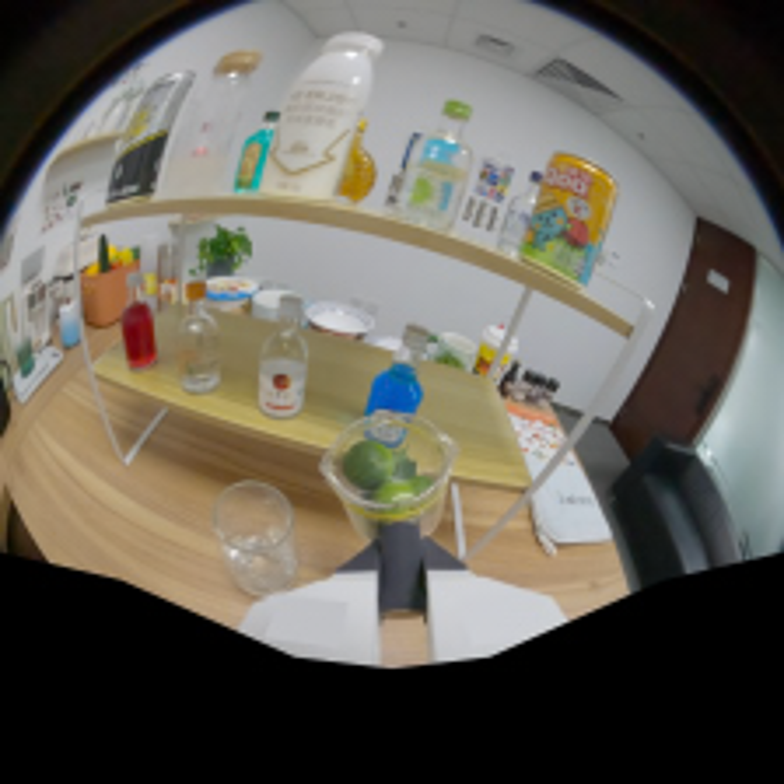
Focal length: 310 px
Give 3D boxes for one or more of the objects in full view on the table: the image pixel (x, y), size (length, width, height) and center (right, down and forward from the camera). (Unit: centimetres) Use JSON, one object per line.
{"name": "clear drinking glass", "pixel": [253, 523], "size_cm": [7.2, 6.5, 13.5], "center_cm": [-11.8, 14.2, 22.4]}

